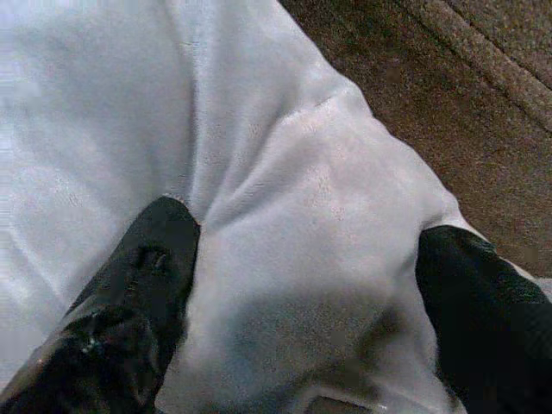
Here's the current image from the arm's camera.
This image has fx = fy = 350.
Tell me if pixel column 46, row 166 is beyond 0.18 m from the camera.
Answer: Nope.
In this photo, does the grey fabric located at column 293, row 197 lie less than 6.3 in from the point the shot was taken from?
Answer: Yep.
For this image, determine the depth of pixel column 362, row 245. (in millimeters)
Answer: 86 mm.
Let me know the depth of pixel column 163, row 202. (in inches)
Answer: 3.7 in.
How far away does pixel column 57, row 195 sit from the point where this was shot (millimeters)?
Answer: 86 mm.
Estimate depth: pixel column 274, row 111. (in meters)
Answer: 0.094 m.
